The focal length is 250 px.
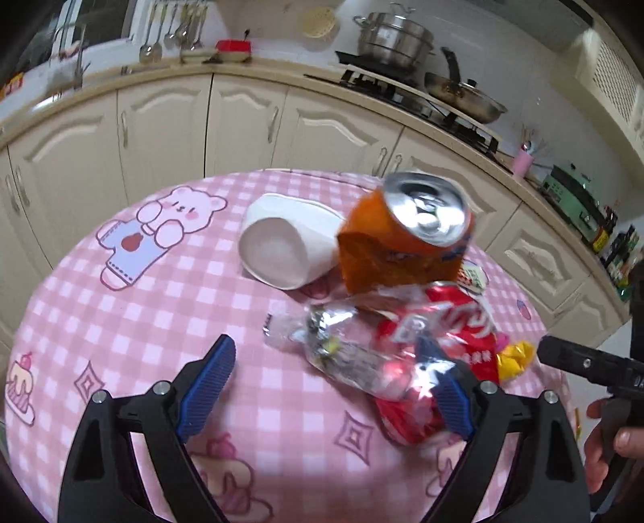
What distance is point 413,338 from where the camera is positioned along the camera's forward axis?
4.70 inches

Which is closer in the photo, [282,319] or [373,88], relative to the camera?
[282,319]

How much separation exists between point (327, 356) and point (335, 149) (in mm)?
736

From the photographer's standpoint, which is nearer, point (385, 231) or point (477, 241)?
point (385, 231)

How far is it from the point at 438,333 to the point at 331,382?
68 mm

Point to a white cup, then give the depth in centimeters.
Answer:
[282,246], 14.6 centimeters

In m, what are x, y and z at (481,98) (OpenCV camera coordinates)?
(0.513, -0.557, 0.541)

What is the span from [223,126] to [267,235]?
991 mm

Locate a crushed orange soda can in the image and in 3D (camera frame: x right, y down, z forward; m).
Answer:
(407, 233), at (0.041, -0.017, 0.118)

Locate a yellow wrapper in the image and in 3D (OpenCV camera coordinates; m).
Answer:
[515,358], at (0.153, 0.072, 0.145)

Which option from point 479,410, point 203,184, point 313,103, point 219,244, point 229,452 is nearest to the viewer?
point 479,410

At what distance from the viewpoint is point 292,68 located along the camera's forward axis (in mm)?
1075

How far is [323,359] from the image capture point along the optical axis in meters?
0.125

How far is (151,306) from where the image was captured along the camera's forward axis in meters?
0.131

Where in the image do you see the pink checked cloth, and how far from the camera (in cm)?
(121,330), 11.2 cm

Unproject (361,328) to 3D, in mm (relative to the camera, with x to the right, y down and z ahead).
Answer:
(20, 32, 131)

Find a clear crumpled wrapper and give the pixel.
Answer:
(342,346)

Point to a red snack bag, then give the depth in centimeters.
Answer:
[455,334], 12.9 centimeters

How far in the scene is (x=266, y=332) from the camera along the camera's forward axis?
14.6cm

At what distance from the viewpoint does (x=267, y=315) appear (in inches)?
6.07

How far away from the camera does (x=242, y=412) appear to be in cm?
11.0

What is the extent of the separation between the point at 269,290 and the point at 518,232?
2.478 feet

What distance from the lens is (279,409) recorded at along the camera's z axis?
0.117 meters
